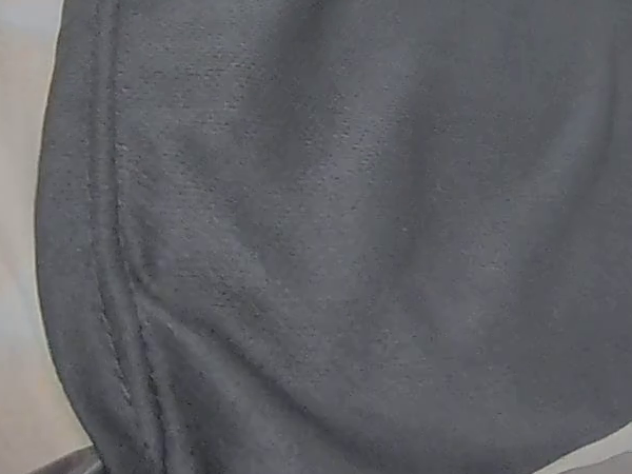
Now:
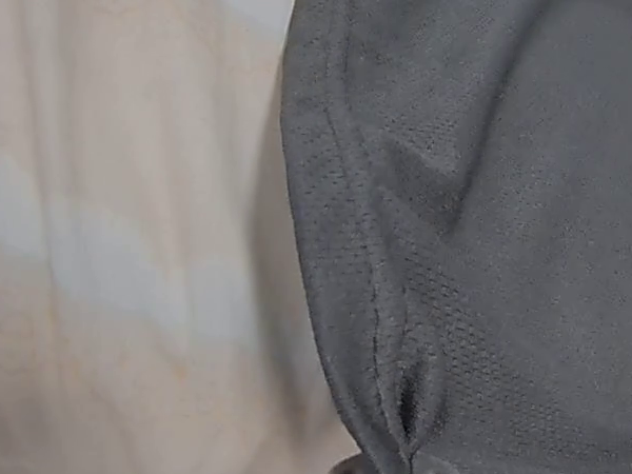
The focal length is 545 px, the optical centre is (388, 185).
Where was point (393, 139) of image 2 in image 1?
[212, 100]
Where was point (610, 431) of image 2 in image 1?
[542, 321]
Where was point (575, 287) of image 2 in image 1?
[462, 189]
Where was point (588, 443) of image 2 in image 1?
[519, 340]
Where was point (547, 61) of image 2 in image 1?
out of view
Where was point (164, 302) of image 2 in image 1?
[2, 319]
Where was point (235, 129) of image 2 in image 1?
[34, 137]
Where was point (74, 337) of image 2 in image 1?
out of view
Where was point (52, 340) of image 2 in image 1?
out of view
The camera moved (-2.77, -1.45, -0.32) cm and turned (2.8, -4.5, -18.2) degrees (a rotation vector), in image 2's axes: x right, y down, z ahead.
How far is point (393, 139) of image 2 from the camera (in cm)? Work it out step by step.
Same point in image 1: (212, 100)
Lens distortion: small
Without the rotation = (212, 100) rotated by (-2.8, 4.5, 18.2) degrees = (289, 86)
Parallax in x = 289 - 393 = -104 px
Pixels from centre = 289 - 388 = -99 px
Depth = (focal length × move right - pixels from centre × move ahead) / parallax = (545 × (-2.77) - (-99) × (-0.32)) / (-104) = (-1509.65 - 31.68) / (-104) = -1541.33 / (-104) = 14.8 cm
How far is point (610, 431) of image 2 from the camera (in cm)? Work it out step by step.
Same point in image 1: (542, 321)
Lens distortion: too large to triangulate
Depth by eye ≈ 15.6 cm
